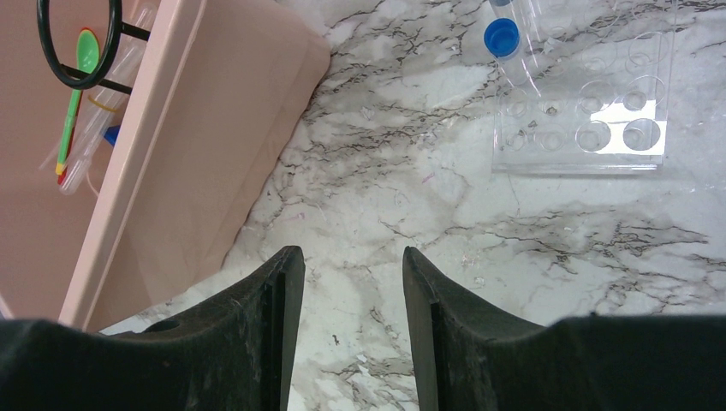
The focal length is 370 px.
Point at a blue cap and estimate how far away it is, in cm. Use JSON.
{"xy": [502, 33], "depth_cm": 14.6}
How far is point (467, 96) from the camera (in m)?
0.235
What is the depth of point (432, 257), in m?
0.259
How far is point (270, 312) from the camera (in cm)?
9.7
